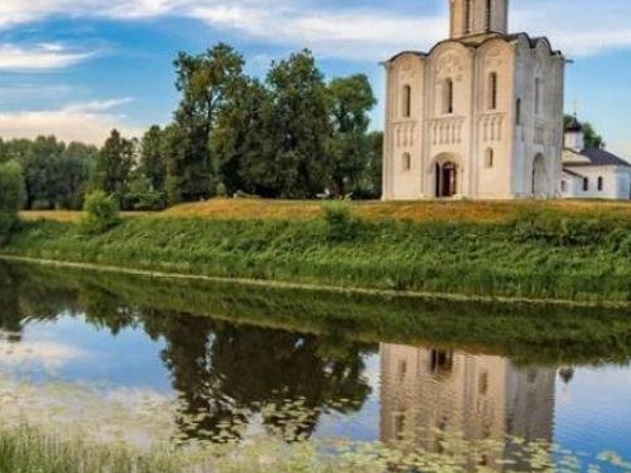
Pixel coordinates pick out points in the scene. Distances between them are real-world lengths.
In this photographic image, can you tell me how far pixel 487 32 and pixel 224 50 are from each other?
1718 centimetres

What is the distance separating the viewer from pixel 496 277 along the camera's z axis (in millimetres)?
32209

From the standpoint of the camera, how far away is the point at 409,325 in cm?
2514

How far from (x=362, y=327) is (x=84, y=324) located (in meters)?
8.78

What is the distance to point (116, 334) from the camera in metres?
21.8

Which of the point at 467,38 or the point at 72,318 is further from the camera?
the point at 467,38

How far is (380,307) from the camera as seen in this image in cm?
2886

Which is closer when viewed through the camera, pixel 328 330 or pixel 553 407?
pixel 553 407

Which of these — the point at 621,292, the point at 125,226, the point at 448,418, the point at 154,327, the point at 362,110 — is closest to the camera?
the point at 448,418

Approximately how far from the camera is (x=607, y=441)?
44.2ft

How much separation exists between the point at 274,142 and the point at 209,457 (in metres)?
41.4

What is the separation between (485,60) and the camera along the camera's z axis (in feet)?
152

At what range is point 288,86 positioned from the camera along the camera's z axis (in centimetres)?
5131

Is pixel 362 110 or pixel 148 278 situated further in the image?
pixel 362 110

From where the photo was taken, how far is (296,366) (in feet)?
59.3

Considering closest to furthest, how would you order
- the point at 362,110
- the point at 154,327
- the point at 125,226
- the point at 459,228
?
the point at 154,327 < the point at 459,228 < the point at 125,226 < the point at 362,110

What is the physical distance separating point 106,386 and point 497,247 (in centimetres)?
2390

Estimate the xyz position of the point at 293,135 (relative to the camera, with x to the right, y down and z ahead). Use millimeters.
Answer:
(-1720, -6741, 52010)

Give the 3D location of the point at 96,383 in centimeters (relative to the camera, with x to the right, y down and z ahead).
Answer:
(-459, 309, 1533)

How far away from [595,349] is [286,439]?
12.6 m

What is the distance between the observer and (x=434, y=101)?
47.9 meters

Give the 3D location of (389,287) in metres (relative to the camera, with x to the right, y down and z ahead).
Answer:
(2.84, 2.15, 33.17)

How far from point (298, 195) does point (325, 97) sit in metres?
6.88
